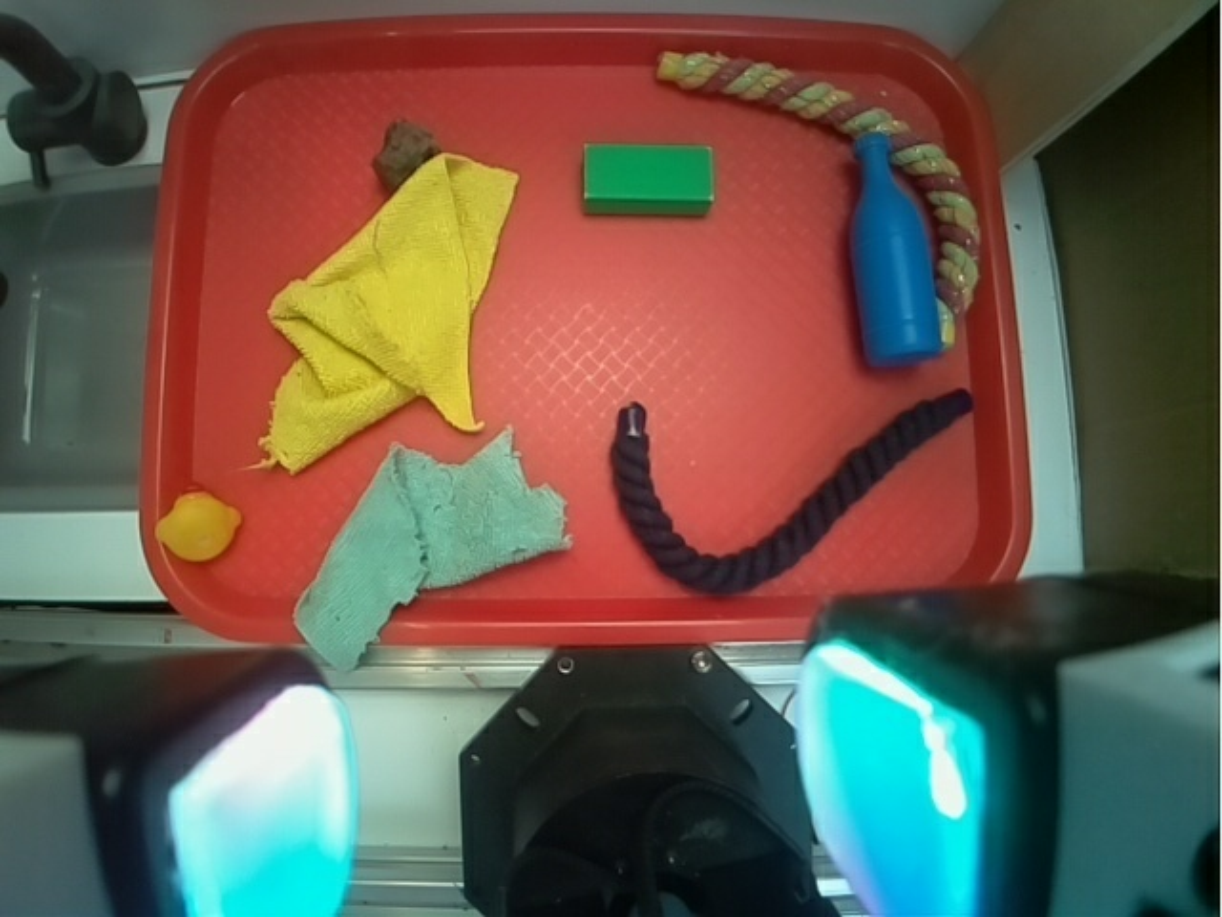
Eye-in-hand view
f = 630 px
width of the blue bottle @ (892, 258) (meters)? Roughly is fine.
0.04m
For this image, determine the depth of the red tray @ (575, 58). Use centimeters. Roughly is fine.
31cm
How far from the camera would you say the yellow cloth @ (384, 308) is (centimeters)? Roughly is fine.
29cm
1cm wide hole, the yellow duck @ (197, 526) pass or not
Nope
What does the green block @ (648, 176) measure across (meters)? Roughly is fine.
0.03m
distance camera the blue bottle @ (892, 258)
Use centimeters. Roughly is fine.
28cm
